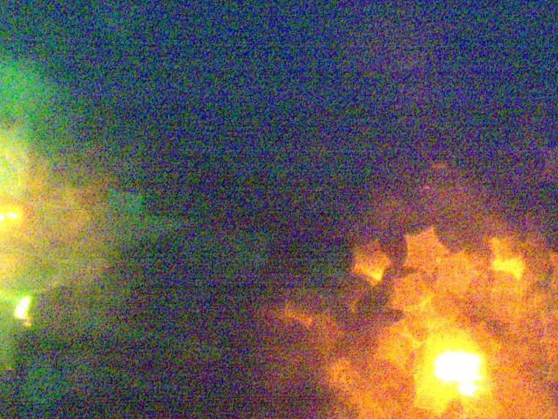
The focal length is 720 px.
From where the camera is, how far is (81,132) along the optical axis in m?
16.6

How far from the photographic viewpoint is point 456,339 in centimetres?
296

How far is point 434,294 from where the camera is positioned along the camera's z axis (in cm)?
308

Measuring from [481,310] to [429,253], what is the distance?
1.22 feet

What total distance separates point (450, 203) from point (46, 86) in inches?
561

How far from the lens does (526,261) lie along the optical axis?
9.62ft

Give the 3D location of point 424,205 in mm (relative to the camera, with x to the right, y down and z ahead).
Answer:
(665, -16, 3247)

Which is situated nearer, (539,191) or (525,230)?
(539,191)

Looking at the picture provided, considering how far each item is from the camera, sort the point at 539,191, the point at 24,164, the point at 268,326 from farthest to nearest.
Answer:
the point at 24,164 > the point at 268,326 > the point at 539,191

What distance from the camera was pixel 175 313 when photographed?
4205 millimetres

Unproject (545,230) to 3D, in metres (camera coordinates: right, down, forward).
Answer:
(1.15, 0.08, 2.98)

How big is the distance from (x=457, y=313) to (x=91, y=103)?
570 inches

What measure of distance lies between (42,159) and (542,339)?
14.8m

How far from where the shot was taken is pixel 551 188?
2.79m

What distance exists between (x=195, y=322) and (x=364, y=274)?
1094mm

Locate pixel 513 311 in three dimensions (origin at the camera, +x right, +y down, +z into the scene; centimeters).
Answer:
(100, 42, 297)

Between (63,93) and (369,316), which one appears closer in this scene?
(369,316)

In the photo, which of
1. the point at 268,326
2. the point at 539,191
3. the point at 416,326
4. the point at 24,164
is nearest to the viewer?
the point at 539,191

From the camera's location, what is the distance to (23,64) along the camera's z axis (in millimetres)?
15743

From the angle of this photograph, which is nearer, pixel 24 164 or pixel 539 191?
pixel 539 191

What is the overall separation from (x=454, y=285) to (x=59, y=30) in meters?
14.5

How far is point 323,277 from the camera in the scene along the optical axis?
356 cm

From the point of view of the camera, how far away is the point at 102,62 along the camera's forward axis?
16.4 metres
